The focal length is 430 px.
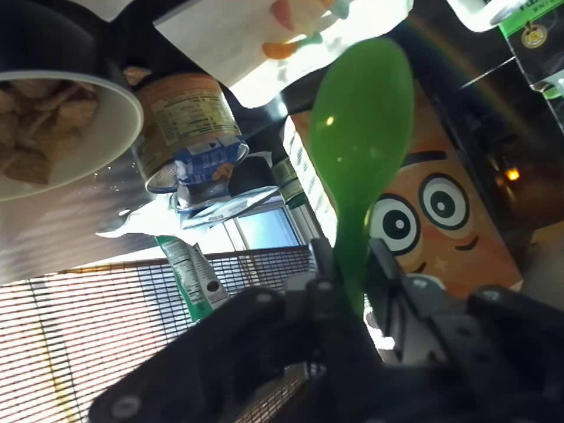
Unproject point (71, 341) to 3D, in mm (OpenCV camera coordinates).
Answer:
(-548, 339, 1106)

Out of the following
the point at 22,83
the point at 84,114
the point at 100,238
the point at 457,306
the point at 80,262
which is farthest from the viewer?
the point at 80,262

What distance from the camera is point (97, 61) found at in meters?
0.17

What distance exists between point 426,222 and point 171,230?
0.38 m

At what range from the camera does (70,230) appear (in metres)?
0.55

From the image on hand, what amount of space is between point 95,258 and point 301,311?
73.8 centimetres

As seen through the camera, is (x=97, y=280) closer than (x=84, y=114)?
No

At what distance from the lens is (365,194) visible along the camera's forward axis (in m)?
0.15

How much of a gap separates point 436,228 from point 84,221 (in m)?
0.43

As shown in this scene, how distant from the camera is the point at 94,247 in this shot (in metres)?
0.69

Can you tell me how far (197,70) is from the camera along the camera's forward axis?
0.32 meters

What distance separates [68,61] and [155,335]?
4.045 ft

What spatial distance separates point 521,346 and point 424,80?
483 mm

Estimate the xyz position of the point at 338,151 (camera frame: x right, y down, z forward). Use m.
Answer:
(0.019, -0.020, 0.145)

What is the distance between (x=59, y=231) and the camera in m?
0.54

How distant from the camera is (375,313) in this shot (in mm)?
146

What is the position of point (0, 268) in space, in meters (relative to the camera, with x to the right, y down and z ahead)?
(-0.386, 0.079, 0.583)

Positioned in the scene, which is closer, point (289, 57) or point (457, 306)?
point (457, 306)

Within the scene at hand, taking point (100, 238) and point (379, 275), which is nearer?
point (379, 275)

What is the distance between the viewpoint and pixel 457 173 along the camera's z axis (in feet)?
1.72

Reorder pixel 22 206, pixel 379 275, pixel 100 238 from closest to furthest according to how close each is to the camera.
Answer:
pixel 379 275 < pixel 22 206 < pixel 100 238

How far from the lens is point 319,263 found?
0.15 metres

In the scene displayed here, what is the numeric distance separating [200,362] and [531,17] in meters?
0.32
